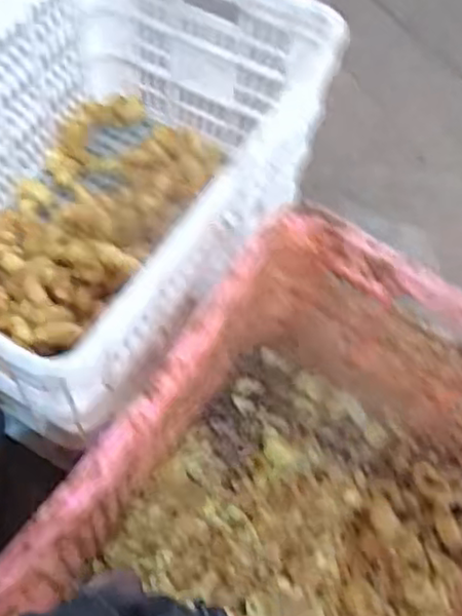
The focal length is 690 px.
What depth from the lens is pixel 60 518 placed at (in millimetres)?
481

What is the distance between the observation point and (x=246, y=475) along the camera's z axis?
760mm

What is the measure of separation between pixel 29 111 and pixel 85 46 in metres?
0.130

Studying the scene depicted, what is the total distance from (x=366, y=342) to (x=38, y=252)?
397 mm

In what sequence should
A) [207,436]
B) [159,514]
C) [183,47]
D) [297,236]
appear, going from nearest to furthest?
[297,236]
[159,514]
[207,436]
[183,47]

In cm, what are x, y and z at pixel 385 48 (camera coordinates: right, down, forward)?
(24.5, -41.9, 113.3)

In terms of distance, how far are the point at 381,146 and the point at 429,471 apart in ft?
1.653

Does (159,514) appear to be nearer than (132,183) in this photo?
Yes

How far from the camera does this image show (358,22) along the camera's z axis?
1.159m

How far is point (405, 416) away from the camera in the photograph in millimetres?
784

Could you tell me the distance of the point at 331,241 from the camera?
638mm

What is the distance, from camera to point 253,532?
27.48 inches

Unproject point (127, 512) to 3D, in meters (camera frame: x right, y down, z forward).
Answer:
(-0.107, 0.209, 0.697)

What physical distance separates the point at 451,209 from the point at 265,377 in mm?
367

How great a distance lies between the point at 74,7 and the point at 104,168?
0.691 ft

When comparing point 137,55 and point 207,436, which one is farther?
point 137,55

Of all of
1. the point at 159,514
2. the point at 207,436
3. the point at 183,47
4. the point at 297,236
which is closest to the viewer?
the point at 297,236

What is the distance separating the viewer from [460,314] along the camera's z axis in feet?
2.000

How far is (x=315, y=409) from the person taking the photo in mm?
812

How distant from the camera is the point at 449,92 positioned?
1.088 metres

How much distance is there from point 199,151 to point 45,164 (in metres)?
0.218

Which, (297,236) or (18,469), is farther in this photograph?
(18,469)

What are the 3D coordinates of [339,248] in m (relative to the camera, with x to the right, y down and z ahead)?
(0.097, -0.054, 0.638)
